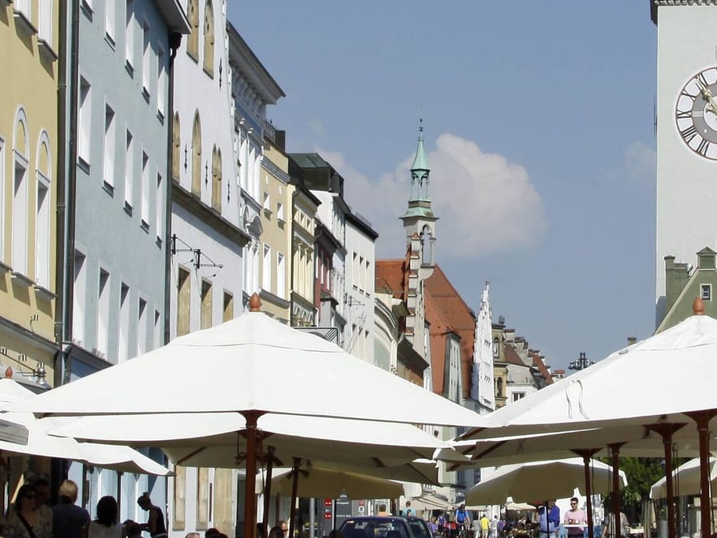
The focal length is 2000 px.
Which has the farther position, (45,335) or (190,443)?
(45,335)

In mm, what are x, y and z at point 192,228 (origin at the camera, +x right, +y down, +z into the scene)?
(-3711, -908, 44966)

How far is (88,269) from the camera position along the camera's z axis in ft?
110

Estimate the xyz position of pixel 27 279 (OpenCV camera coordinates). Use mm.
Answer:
(-4646, 145, 28418)

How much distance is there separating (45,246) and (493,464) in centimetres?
1274

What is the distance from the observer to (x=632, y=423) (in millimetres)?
14488

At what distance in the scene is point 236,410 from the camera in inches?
449

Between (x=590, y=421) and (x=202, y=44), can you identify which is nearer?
(x=590, y=421)

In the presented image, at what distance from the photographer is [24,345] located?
2852cm

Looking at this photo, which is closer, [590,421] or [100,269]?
[590,421]

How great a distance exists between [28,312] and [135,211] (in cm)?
902

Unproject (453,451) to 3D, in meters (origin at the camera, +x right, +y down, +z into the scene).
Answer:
(0.81, 1.56, 17.09)

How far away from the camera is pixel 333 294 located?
75.9 metres

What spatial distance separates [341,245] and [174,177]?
120ft

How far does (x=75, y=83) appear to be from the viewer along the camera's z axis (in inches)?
1215

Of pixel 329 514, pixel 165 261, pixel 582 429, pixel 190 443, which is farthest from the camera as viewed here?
pixel 329 514

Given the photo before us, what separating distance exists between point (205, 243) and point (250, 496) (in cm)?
3358

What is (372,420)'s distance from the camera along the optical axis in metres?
12.8

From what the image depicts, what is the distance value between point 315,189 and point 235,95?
22.1m

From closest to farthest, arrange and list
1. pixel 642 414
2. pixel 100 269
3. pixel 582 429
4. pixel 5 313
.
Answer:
pixel 642 414 < pixel 582 429 < pixel 5 313 < pixel 100 269

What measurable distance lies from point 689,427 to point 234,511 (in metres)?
32.7

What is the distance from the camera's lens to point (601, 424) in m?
14.1

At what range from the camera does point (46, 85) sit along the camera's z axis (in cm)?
2962
